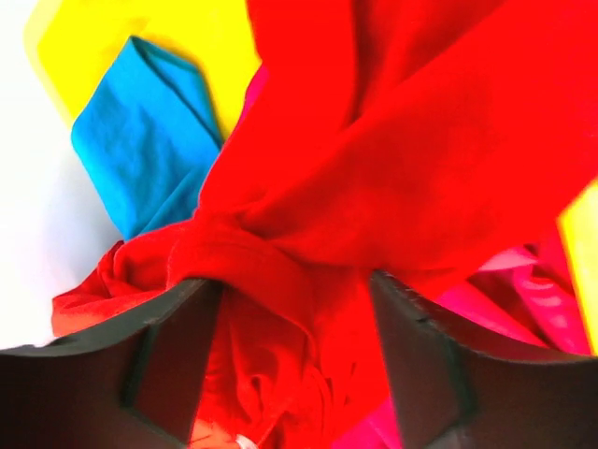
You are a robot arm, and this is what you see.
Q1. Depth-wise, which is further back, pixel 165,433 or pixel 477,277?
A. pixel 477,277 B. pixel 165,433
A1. A

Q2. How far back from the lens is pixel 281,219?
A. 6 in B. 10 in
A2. A

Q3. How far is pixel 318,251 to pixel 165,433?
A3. 3 in

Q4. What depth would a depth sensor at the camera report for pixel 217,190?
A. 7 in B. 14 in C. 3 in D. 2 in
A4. A

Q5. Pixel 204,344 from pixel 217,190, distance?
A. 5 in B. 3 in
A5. B

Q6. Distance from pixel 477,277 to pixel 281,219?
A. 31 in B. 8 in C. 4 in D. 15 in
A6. C

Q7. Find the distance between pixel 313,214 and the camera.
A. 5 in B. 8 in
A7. A

